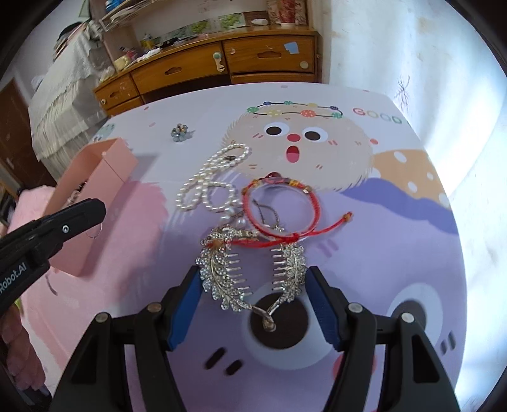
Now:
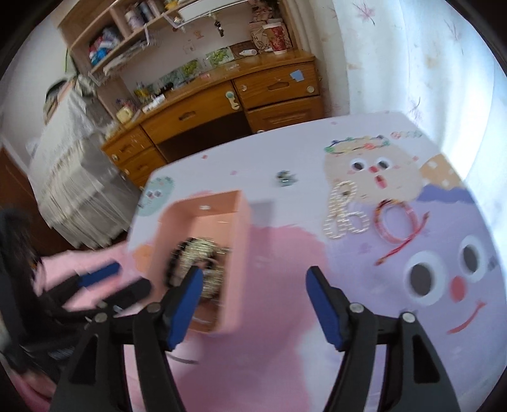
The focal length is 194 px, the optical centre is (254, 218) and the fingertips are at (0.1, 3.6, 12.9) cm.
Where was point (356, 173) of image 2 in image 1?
[263, 138]
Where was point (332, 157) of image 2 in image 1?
[248, 117]
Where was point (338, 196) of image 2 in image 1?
[216, 159]
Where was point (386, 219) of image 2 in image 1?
[266, 202]
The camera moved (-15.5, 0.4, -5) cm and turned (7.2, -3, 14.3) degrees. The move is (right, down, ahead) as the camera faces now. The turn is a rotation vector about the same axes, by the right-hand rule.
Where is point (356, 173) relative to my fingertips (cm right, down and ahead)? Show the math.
Same point in image 1: (263, 138)
Lens distortion: too large to triangulate
Depth ≈ 26.3 cm
Right of the camera ≈ 15.5 cm
Down from the camera ≈ -6.8 cm
From the fingertips = (right, down, depth) − fingertips = (15.5, -6.8, 26.3) − (0.1, 3.6, 12.9) = (15.4, -10.4, 13.4) cm
Would the fingertips close on that exact spot? no
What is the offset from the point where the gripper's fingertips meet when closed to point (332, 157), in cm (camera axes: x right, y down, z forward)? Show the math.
Same point in image 1: (248, 117)
Lens distortion: too large to triangulate
Depth ≈ 29.5 cm
Right of the camera ≈ 12.9 cm
Down from the camera ≈ -10.2 cm
From the fingertips = (right, down, depth) − fingertips = (12.9, -10.2, 29.5) − (0.1, 3.6, 12.9) = (12.8, -13.8, 16.6) cm
Would the fingertips close on that exact spot? no
